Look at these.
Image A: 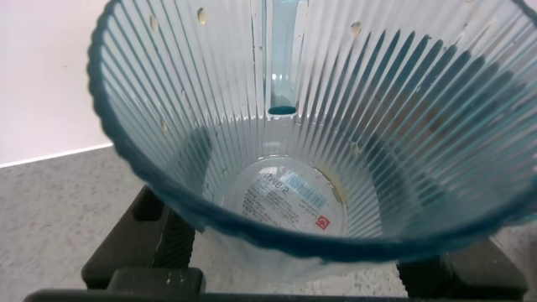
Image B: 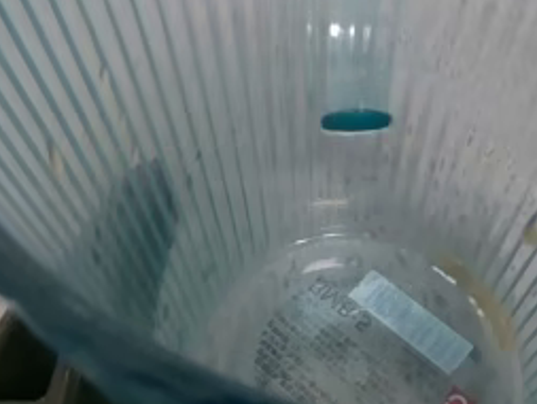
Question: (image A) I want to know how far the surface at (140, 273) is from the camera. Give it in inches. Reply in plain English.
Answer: Close to 2.4 inches.

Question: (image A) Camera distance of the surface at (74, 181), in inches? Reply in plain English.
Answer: It's roughly 13.0 inches from the lens.

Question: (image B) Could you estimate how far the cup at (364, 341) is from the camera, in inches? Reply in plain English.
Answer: 5.7 inches, roughly.

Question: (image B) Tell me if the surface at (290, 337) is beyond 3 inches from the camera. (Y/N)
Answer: Y

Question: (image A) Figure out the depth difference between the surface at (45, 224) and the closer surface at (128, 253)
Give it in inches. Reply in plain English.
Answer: Roughly 9.0 inches farther from the camera.

